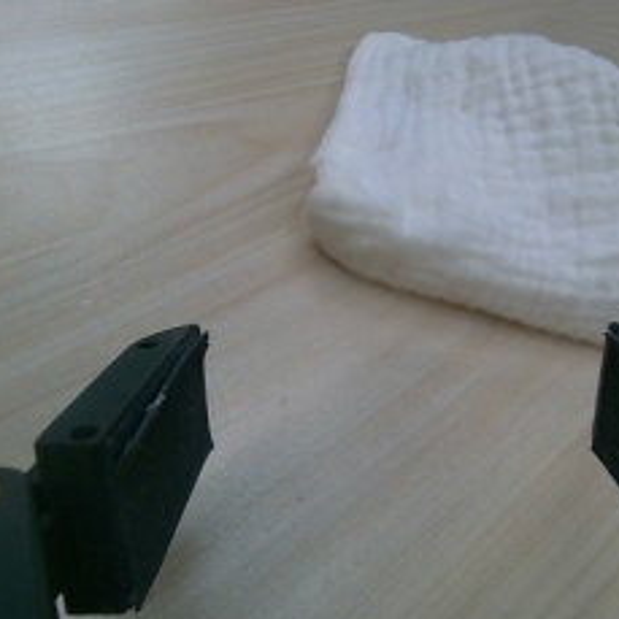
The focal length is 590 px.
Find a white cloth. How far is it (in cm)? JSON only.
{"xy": [528, 204], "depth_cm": 17.7}
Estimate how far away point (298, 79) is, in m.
0.227
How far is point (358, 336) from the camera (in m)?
0.160
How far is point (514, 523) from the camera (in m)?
0.138
